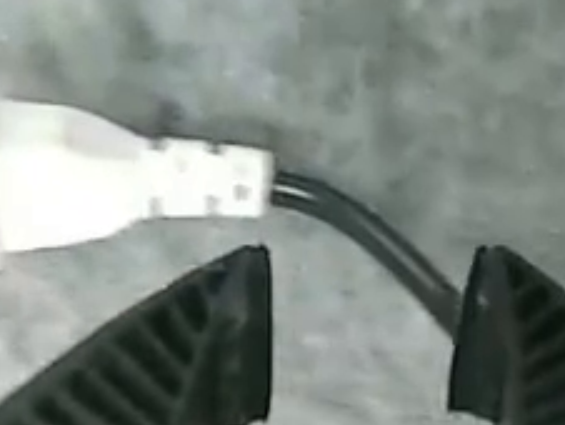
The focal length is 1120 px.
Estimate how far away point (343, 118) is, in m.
0.146
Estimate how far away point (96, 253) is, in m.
0.151
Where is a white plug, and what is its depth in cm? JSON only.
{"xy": [41, 173], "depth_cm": 14.0}
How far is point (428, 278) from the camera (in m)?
0.147
